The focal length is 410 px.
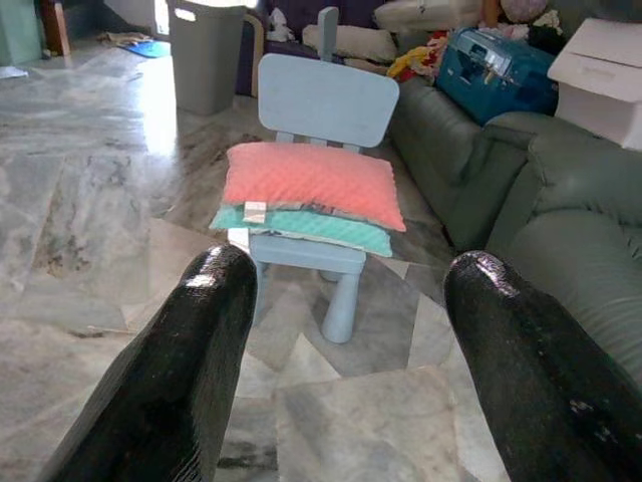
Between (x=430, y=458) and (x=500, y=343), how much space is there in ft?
3.389

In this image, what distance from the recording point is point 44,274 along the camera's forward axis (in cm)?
117.2

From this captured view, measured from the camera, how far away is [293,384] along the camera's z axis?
1.043m

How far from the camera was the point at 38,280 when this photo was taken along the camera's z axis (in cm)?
115.1

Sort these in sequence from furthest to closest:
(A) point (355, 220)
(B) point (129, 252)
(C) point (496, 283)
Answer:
1. (B) point (129, 252)
2. (A) point (355, 220)
3. (C) point (496, 283)

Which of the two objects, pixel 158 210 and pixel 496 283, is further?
pixel 158 210

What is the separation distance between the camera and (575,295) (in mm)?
918

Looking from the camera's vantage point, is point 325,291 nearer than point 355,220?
No

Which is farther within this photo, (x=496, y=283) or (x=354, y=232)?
(x=354, y=232)

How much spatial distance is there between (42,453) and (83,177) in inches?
42.87

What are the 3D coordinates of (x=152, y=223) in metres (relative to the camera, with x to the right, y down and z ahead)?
(-0.616, -0.053, 1.447)

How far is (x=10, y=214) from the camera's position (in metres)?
1.346

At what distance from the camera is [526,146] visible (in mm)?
1247

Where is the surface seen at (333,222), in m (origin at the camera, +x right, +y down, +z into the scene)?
(0.018, -0.039, 1.003)

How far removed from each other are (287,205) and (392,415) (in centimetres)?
58.9

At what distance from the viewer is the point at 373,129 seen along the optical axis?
1135 millimetres

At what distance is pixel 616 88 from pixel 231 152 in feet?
3.588

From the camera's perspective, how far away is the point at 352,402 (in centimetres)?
103.4

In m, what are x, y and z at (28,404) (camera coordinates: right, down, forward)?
(-0.653, 0.364, 0.889)

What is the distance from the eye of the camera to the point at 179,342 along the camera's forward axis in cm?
6.3

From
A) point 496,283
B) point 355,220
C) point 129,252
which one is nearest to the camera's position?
point 496,283

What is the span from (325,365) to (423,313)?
41.5cm

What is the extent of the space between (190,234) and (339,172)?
2.282ft
